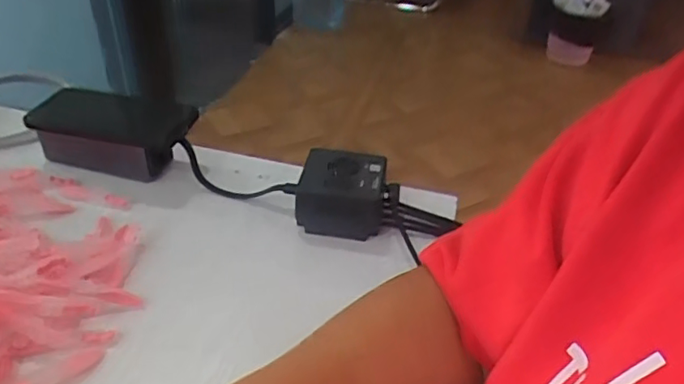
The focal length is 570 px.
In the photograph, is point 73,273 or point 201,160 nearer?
point 73,273

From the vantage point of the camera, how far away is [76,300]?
0.424m

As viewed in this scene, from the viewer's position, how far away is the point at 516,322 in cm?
29.9

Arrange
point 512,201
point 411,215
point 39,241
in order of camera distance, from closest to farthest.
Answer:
point 512,201
point 39,241
point 411,215

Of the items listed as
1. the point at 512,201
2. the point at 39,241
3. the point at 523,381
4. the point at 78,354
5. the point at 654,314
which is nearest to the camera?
the point at 654,314

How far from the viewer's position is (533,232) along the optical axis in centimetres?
29.4

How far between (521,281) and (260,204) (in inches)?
12.37

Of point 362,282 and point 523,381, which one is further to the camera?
point 362,282

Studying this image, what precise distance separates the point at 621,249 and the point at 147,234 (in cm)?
39.3

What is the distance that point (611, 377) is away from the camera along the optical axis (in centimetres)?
23.1

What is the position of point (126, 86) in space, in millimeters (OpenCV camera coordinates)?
(-469, -230, 1232)

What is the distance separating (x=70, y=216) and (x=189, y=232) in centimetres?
12.0

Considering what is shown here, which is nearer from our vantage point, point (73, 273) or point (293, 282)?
point (73, 273)

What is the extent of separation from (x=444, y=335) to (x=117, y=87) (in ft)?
3.615

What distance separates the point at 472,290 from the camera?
0.332m

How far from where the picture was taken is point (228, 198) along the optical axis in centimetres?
55.7

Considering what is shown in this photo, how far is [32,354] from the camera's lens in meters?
0.405

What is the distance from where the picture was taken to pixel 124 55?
3.539ft

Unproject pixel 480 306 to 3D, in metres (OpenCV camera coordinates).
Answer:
(0.080, 0.066, 0.324)

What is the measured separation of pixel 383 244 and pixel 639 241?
30.8 centimetres

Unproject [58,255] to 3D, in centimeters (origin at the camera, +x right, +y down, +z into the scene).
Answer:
(-22.6, 5.1, 45.2)

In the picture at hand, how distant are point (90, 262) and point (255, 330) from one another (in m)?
0.150

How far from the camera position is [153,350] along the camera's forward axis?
1.402 feet
